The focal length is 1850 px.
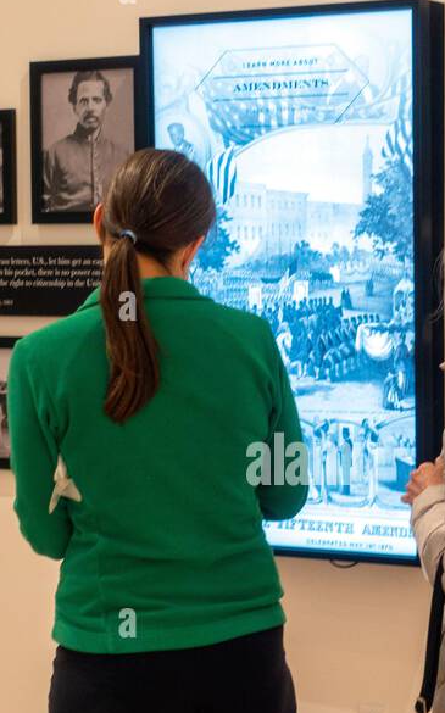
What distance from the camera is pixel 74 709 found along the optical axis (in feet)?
8.87

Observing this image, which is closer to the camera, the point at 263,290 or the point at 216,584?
the point at 216,584

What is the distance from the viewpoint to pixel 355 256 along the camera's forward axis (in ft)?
13.9

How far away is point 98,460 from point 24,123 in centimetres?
231

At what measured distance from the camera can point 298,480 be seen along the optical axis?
283 cm

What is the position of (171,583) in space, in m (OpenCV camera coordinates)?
(-0.07, 0.33, 2.68)

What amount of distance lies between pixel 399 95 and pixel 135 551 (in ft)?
5.87

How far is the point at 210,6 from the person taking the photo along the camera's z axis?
177 inches

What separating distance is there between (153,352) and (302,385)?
1.71m

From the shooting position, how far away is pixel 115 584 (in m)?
2.68

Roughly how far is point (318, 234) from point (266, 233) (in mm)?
144

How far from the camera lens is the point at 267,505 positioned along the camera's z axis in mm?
2850

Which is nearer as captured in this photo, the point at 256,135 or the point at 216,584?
the point at 216,584

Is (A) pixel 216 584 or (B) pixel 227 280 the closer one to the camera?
(A) pixel 216 584

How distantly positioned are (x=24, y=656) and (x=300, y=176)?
1.50 metres

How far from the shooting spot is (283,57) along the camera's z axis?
4327 mm

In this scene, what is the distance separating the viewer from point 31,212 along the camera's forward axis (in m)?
4.83

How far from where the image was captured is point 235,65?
173 inches

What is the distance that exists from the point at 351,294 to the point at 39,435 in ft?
5.39

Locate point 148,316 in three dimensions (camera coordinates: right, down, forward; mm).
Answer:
(-107, -57, 2696)

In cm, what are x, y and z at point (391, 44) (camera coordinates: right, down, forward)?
(38, -69, 415)
